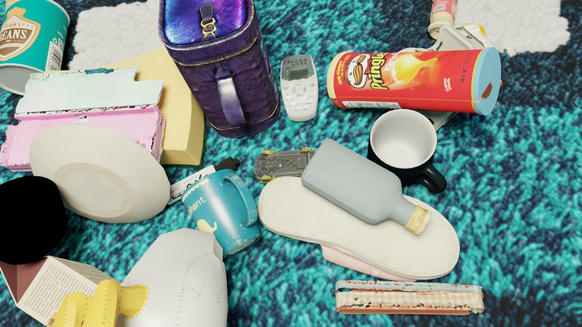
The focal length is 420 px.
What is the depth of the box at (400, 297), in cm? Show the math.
Endpoints: (335, 297), (483, 298)
Physical size ≈ 18.7 cm
Apparent size = √((483 - 335)² + (298 - 297)²) = 148 px
Depth = focal length · physical size / apparent size = 420 · 18.7 / 148 = 53.1 cm
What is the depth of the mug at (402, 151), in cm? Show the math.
Endpoints: (403, 108), (403, 186)
Physical size ≈ 10.6 cm
Apparent size = 186 - 108 = 78 px
Depth = focal length · physical size / apparent size = 420 · 10.6 / 78 = 57.1 cm
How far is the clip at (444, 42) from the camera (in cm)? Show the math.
Endpoints: (478, 24), (436, 130)
Physical size ≈ 16.8 cm
Apparent size = √((478 - 436)² + (130 - 24)²) = 114 px
Depth = focal length · physical size / apparent size = 420 · 16.8 / 114 = 61.9 cm
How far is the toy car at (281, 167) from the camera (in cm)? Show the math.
Endpoints: (255, 159), (313, 155)
Physical size ≈ 8.7 cm
Apparent size = √((313 - 255)² + (159 - 155)²) = 58 px
Depth = focal length · physical size / apparent size = 420 · 8.7 / 58 = 63.0 cm
